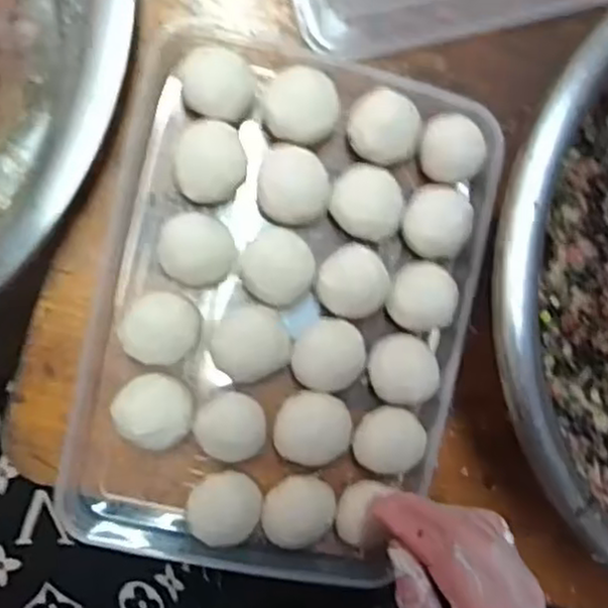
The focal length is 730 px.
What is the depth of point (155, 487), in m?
0.431
